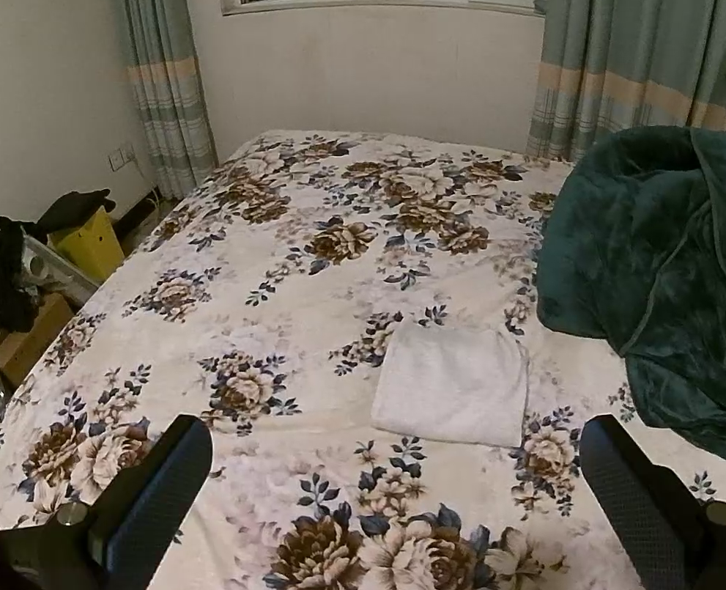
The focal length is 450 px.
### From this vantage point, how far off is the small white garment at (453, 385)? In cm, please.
Around 79.5 centimeters.

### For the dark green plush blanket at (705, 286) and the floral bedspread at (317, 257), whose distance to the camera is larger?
The floral bedspread.

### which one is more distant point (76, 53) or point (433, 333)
Point (76, 53).

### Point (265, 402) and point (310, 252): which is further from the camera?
Point (310, 252).

